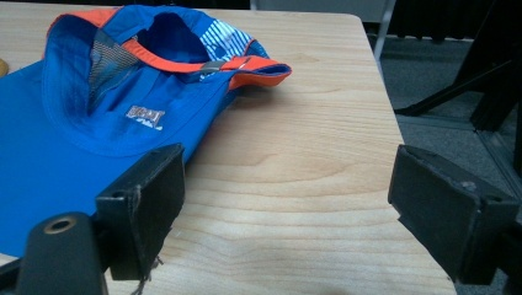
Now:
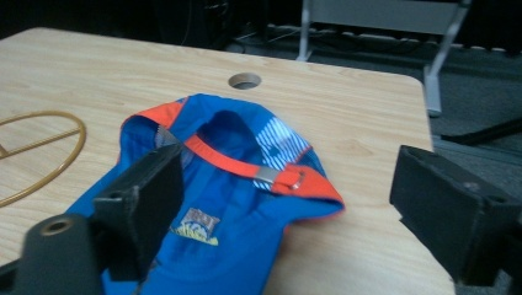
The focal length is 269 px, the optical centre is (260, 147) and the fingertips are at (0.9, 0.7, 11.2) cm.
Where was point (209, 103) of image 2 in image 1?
[148, 11]
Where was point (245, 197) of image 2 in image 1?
[192, 92]
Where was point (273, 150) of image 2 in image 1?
[219, 49]
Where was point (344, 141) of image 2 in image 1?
[291, 55]
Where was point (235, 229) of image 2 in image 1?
[182, 114]
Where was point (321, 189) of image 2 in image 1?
[267, 63]
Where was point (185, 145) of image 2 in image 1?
[123, 48]
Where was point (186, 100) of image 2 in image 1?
[121, 7]
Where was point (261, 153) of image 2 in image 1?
[207, 56]
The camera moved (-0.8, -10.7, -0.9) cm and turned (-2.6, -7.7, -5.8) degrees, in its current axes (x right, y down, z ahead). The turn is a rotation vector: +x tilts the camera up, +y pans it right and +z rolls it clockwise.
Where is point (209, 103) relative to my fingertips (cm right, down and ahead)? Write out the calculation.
Match in image 1: (148, 11)
Lens distortion: small
With the camera's turn undone = (148, 11) rotated by (2.6, 7.7, 5.8) degrees = (201, -7)
Shift in y = -7 − 103 = -110 px
Pixels from centre = -7 − 147 = -154 px
Depth = (focal length × move down − pixels from centre × move ahead) ÷ shift = (269 × (-10.7) − (-154) × (-0.9)) ÷ (-110) = (-2878.3 − 138.6) ÷ (-110) = -3016.9 ÷ (-110) = 27.4 cm
Right of the camera = (x − centre x) × depth ÷ focal length = (209 − 260) × 27.4 ÷ 269 = -5.2 cm
Down from the camera = (y − centre y) × depth ÷ focal length = (103 − 147) × 27.4 ÷ 269 = -4.5 cm
From the fingertips = (right, down, depth) − fingertips = (-5.2, -4.5, 27.4) − (0.9, 0.7, 11.2) = (-6.1, -5.2, 16.2) cm
Between the fingers? no
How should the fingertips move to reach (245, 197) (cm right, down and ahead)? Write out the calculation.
Match in image 1: (192, 92)
Lens distortion: small
With the camera's turn undone = (192, 92) rotated by (2.6, 7.7, 5.8) degrees = (235, 76)
Shift in y = 76 − 197 = -121 px
Pixels from centre = 76 − 147 = -71 px
Depth = (focal length × move down − pixels from centre × move ahead) ÷ shift = (269 × (-10.7) − (-71) × (-0.9)) ÷ (-121) = (-2878.3 − 63.9) ÷ (-121) = -2942.2 ÷ (-121) = 24.3 cm
Right of the camera = (x − centre x) × depth ÷ focal length = (245 − 260) × 24.3 ÷ 269 = -1.4 cm
Down from the camera = (y − centre y) × depth ÷ focal length = (197 − 147) × 24.3 ÷ 269 = 4.5 cm
From the fingertips = (right, down, depth) − fingertips = (-1.4, 4.5, 24.3) − (0.9, 0.7, 11.2) = (-2.3, 3.8, 13.1) cm
Between the fingers? no
